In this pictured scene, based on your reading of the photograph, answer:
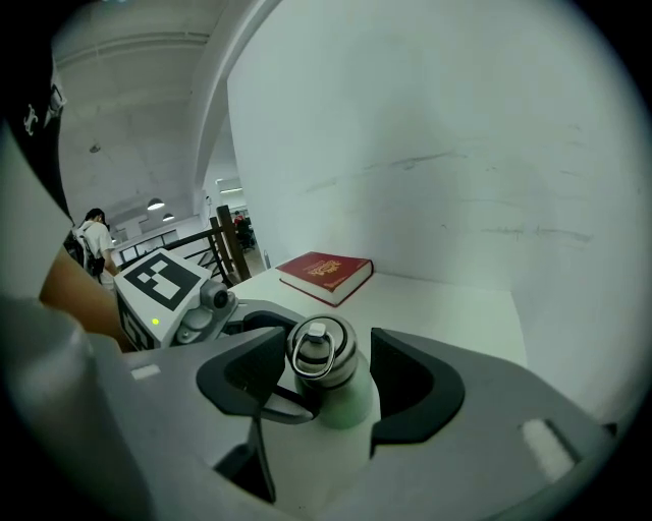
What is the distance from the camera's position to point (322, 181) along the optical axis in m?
0.468

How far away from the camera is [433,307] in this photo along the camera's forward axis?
0.271 meters

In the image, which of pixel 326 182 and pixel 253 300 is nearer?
pixel 253 300

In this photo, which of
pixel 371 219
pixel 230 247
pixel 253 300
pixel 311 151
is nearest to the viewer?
pixel 253 300

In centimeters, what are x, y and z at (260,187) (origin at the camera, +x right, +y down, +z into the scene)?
(-35.5, -36.3, 74.2)

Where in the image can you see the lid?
(322, 350)

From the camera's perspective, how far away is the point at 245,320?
0.460 ft

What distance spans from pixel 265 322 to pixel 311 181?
1.554 feet

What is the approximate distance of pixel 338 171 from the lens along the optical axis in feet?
1.361

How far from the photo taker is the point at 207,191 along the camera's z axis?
332.6cm

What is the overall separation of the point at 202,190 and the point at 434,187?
4951 millimetres

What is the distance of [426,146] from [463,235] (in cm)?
20.6

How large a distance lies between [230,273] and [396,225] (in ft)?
9.354

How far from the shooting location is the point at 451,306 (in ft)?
0.836

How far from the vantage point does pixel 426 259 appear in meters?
0.342

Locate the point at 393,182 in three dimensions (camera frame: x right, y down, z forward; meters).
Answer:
(0.159, -0.174, 0.329)

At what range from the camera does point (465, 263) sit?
0.912 ft

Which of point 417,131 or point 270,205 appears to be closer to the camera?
point 417,131
